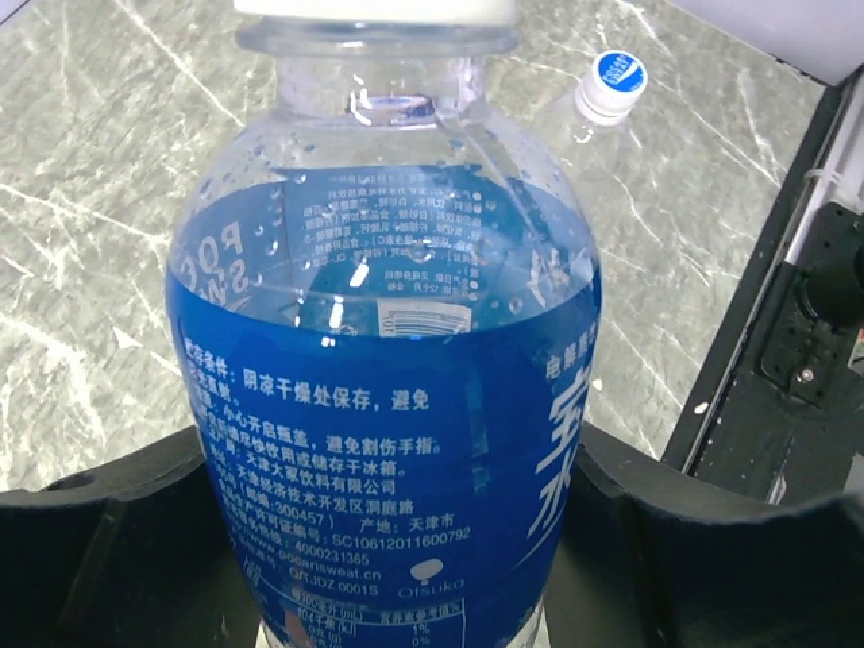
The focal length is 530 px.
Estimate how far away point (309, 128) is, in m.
0.064
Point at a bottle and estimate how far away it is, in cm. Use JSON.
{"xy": [382, 282], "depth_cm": 5.5}
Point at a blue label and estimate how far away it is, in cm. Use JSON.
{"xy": [623, 73], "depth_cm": 26.7}
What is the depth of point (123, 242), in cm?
44.0
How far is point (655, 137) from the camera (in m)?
0.519
